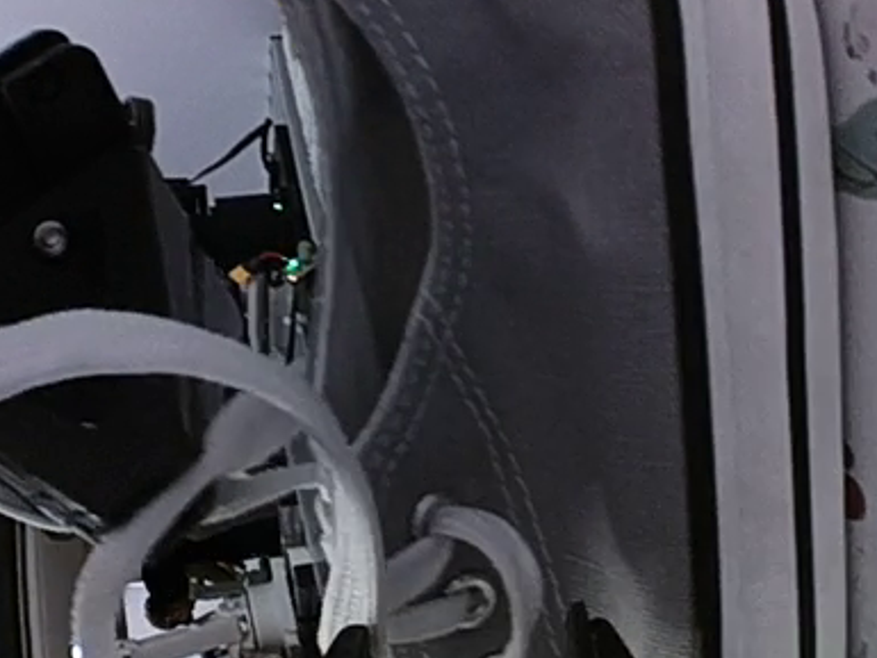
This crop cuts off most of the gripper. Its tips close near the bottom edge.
how much distance between gripper fingers and the grey shoe at (547,5)
A: 56 mm B: 85 mm
B
